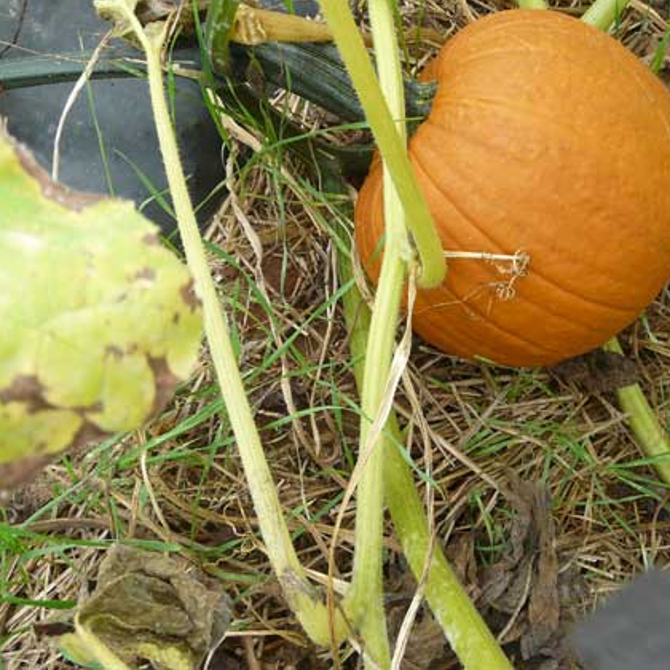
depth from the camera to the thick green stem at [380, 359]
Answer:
101.5 cm
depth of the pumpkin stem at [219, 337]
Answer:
99.6 cm
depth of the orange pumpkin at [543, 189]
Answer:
107.1 cm
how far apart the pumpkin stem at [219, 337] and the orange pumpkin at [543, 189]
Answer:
23.3 cm
